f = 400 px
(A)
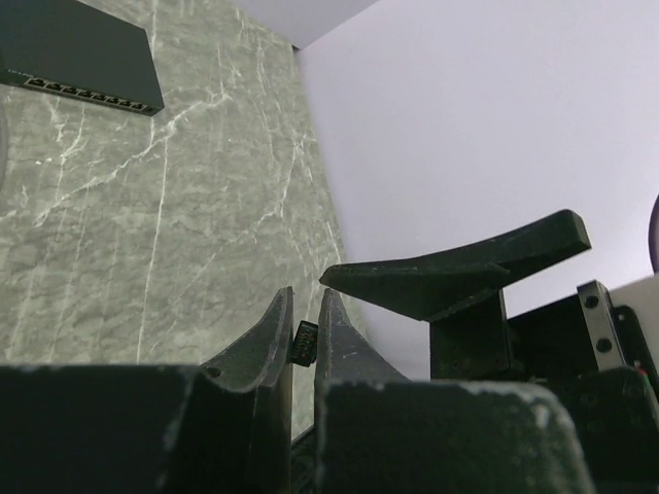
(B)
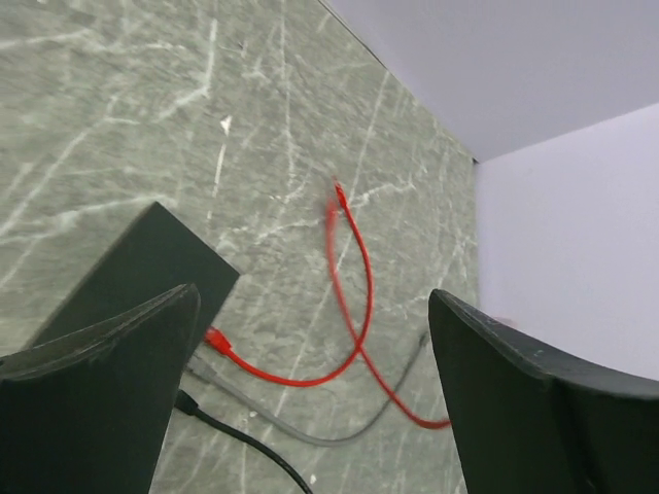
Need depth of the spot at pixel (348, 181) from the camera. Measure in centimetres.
56.3 centimeters.

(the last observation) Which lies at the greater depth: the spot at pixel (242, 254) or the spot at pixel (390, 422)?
It's the spot at pixel (390, 422).

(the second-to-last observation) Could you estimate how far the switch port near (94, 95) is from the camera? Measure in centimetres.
It's about 40.6 centimeters away.

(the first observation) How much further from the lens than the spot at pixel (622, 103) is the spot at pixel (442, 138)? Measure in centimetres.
About 14.0 centimeters further away.

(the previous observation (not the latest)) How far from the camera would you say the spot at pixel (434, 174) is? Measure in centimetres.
The depth is 75.6 centimeters.

